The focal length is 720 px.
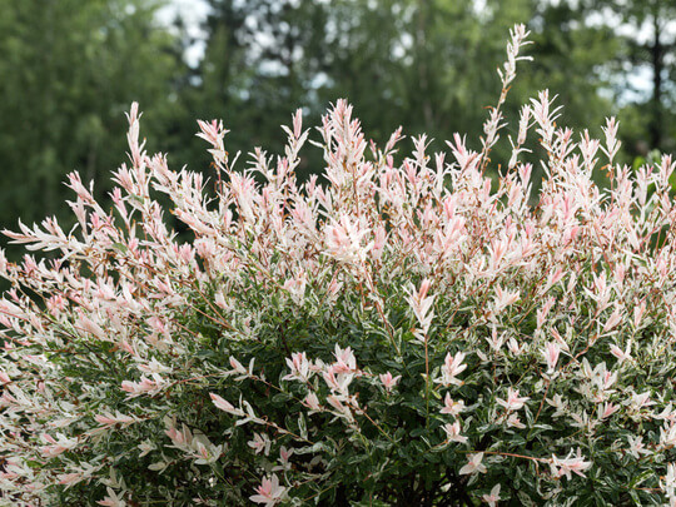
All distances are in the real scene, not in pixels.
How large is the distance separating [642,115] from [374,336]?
22.7 m

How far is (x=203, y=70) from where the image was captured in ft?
54.2

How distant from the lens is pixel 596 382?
208cm

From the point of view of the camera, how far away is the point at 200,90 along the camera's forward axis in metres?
18.3

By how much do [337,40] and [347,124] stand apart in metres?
16.6

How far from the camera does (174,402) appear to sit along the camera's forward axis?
7.49 ft

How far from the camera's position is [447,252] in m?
2.06

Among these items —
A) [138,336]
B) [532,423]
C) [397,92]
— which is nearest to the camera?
[532,423]

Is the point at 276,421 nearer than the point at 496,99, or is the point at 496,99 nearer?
the point at 276,421

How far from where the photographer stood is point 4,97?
12769 mm

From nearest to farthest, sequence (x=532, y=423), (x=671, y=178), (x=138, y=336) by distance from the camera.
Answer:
(x=532, y=423) → (x=138, y=336) → (x=671, y=178)

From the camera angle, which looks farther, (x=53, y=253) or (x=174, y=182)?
(x=53, y=253)

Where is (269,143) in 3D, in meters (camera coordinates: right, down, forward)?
(-1.51, -2.44, 15.86)

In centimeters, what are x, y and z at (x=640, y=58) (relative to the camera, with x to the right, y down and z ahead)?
(1011, -653, 2376)

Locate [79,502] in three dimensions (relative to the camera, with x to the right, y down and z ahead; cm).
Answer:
(-91, 88, 254)

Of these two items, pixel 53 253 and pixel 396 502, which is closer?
pixel 396 502

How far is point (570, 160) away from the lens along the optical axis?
2677 mm

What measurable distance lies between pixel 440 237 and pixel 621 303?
2.26 feet

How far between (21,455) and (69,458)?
332 millimetres

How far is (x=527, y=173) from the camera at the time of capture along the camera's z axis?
8.61 feet

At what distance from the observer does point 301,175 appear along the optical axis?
15493mm

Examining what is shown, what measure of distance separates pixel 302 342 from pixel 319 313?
0.12 meters

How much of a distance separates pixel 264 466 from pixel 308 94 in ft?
51.4
